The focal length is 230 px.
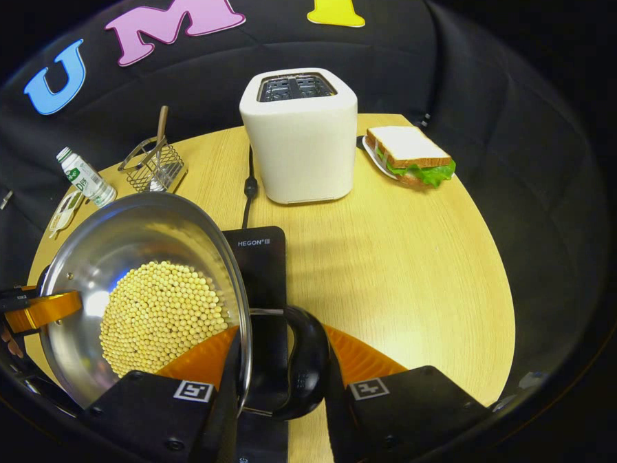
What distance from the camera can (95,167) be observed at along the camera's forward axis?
0.505 meters

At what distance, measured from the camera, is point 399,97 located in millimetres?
584

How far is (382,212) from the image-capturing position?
0.296 metres

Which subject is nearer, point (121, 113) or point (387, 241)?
point (387, 241)

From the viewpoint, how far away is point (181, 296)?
0.175 m

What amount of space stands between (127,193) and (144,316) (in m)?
0.387

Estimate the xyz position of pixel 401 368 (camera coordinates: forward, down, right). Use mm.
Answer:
(77, 70, 46)

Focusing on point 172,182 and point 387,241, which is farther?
point 172,182

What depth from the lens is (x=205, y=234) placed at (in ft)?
0.504

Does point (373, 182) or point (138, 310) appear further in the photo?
point (373, 182)

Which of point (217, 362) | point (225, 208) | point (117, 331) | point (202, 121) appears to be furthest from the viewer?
point (202, 121)

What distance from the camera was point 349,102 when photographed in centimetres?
17.7

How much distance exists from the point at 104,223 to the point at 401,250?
13.78 inches

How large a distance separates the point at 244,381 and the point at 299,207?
0.262 meters

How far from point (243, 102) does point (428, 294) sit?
1.055 ft

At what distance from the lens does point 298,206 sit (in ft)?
1.024

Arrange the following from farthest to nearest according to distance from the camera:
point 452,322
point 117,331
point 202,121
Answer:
point 202,121, point 452,322, point 117,331

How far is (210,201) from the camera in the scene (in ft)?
1.103

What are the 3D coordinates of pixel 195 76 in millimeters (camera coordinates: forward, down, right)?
(393, -478, -282)

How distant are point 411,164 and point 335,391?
1.038 ft

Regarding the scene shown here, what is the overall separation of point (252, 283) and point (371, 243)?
0.509 feet

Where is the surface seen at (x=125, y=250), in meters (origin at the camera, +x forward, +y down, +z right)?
(0.184, 0.025, -0.203)

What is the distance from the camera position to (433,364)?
0.175 m
